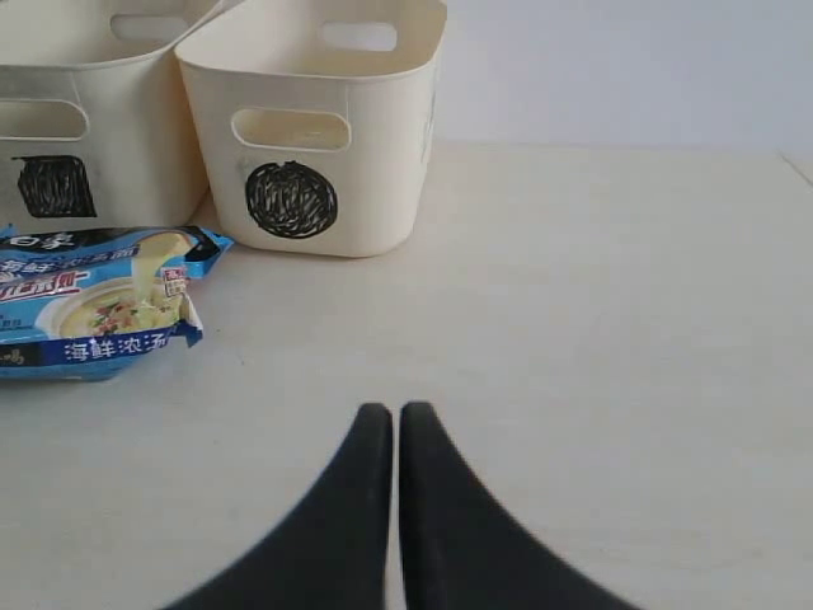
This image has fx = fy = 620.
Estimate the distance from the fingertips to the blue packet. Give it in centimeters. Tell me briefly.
About 28.4 cm.

